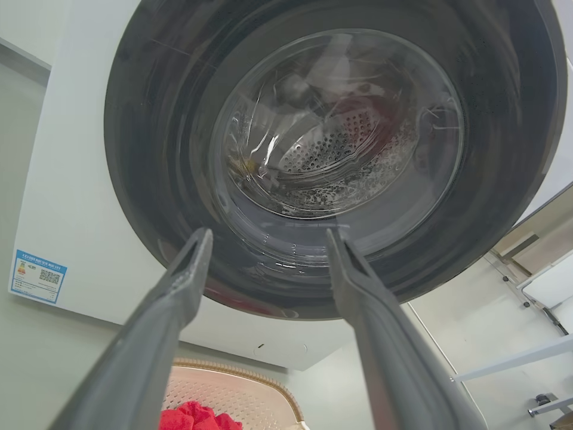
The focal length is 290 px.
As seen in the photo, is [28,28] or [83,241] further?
[28,28]

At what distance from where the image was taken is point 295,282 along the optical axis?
17.08 inches

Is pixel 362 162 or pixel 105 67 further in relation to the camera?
pixel 362 162

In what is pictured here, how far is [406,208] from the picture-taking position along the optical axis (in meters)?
0.419

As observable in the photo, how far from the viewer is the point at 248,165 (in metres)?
0.378

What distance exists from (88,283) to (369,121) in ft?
1.585

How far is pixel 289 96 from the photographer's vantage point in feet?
1.061

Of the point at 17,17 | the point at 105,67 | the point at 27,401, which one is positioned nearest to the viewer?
the point at 105,67

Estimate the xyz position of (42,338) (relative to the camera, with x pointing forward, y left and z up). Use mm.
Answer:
(435, 402, -203)

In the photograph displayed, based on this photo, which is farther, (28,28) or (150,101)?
(28,28)

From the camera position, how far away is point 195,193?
354 millimetres

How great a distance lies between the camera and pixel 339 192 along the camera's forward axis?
42.6cm

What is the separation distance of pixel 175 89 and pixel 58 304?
45.8 cm

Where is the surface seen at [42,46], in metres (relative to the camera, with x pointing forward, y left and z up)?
(0.896, 0.801, 0.556)

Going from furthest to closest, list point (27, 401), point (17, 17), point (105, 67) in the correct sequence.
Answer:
1. point (17, 17)
2. point (27, 401)
3. point (105, 67)

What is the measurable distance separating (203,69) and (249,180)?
0.155 metres

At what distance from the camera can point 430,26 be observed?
0.257 metres

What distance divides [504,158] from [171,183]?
37.4 centimetres

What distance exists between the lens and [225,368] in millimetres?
444

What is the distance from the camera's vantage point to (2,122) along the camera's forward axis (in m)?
0.695

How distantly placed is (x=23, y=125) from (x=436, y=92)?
97.3cm

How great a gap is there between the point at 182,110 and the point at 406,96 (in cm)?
23.6

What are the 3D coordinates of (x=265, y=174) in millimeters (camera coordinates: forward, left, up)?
(394, 28, 53)
